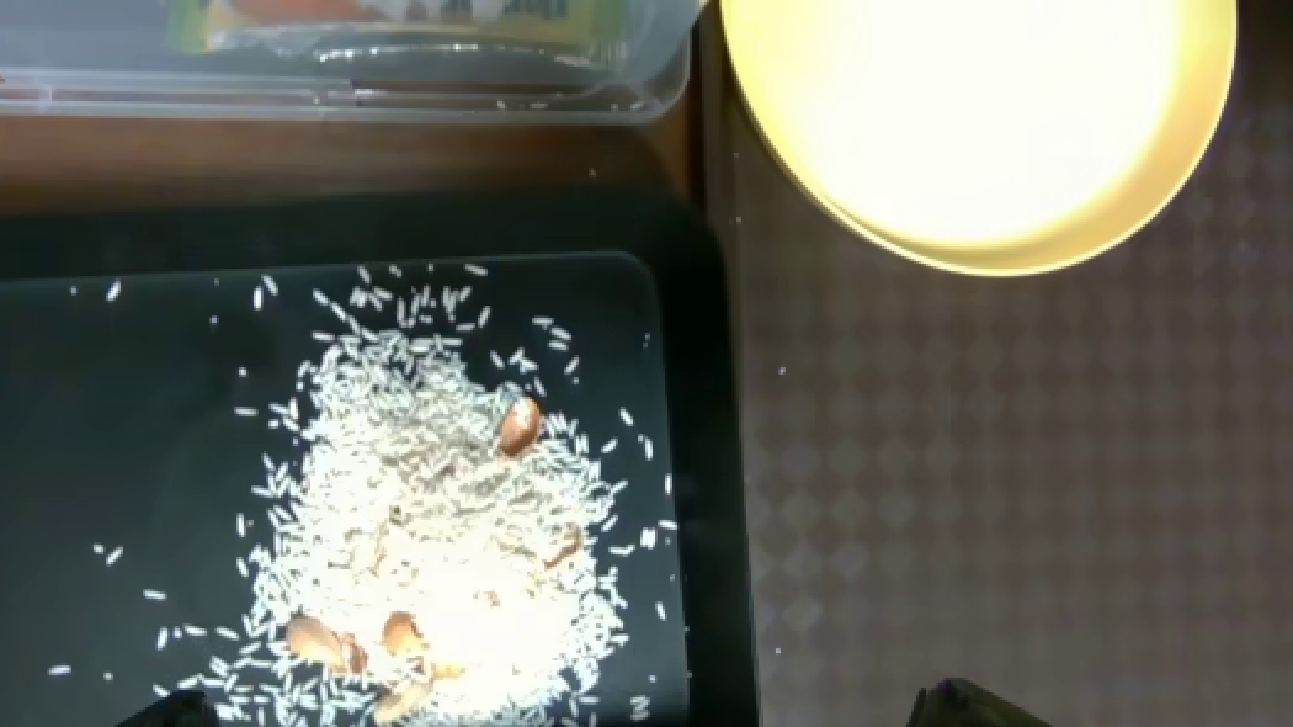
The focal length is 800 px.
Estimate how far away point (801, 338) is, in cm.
27.4
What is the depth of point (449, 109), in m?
0.260
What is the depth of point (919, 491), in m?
0.278
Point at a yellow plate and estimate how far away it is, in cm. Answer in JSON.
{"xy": [976, 124], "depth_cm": 28.2}
